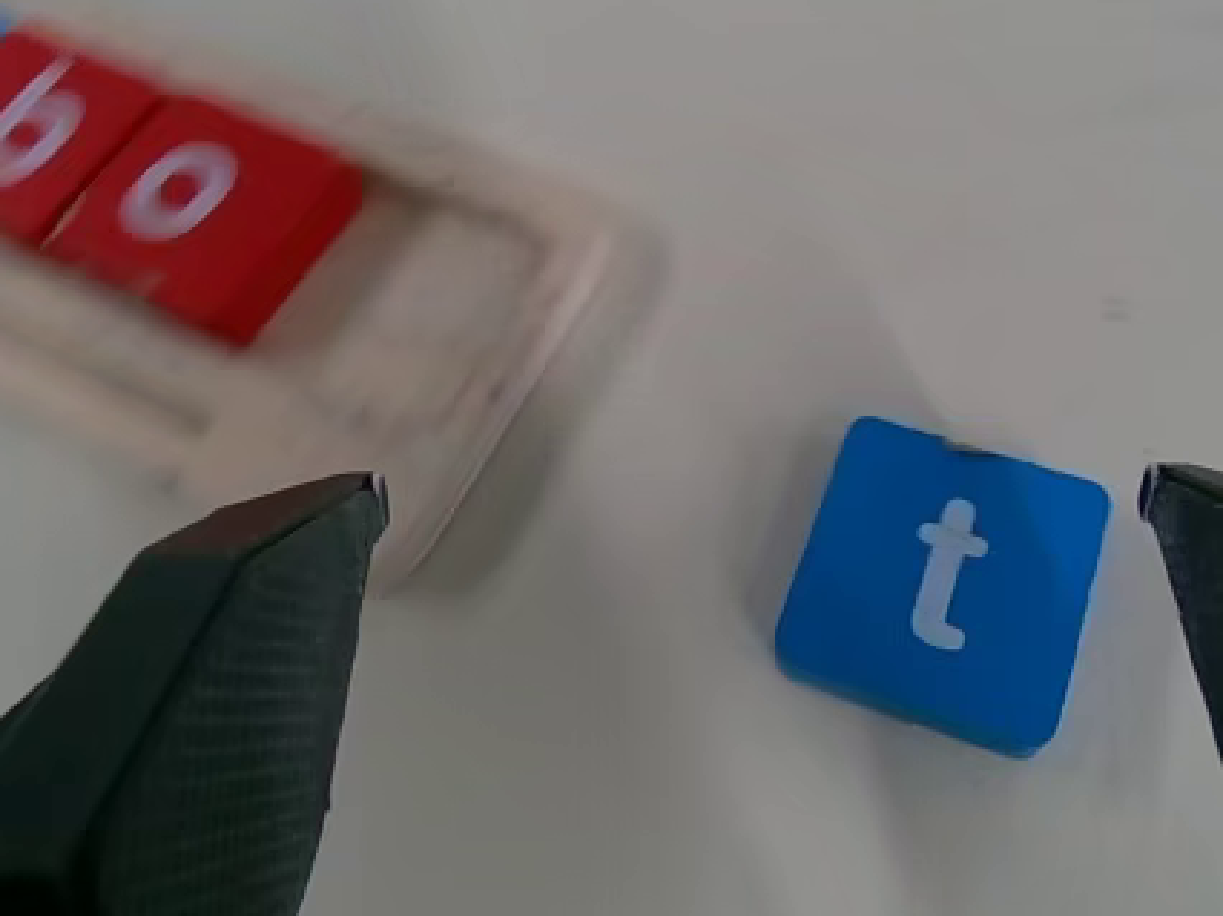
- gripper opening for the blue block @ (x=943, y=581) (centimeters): 3.2
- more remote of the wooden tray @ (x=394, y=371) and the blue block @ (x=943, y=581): wooden tray
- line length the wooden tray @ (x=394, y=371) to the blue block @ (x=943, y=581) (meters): 0.078
